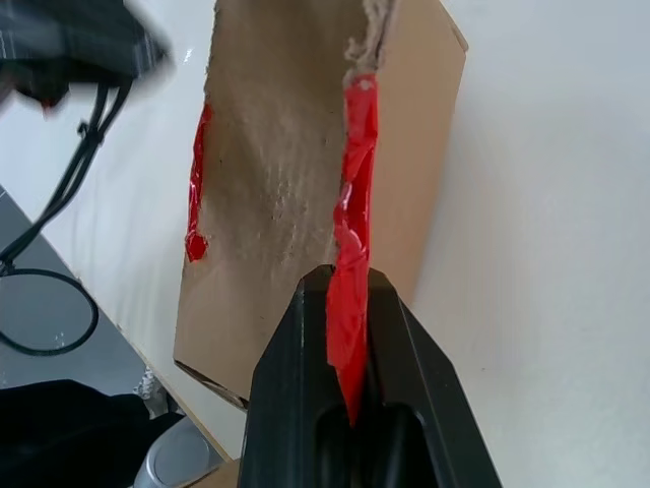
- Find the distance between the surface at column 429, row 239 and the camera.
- The surface at column 429, row 239 sits about 183 mm away.
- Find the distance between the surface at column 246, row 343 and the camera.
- The surface at column 246, row 343 sits about 131 mm away.
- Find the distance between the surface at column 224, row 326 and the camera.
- The surface at column 224, row 326 sits about 137 mm away.
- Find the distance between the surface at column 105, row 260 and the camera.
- The surface at column 105, row 260 sits about 331 mm away.
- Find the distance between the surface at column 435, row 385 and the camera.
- The surface at column 435, row 385 sits about 61 mm away.
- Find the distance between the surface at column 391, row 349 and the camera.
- The surface at column 391, row 349 sits about 64 mm away.
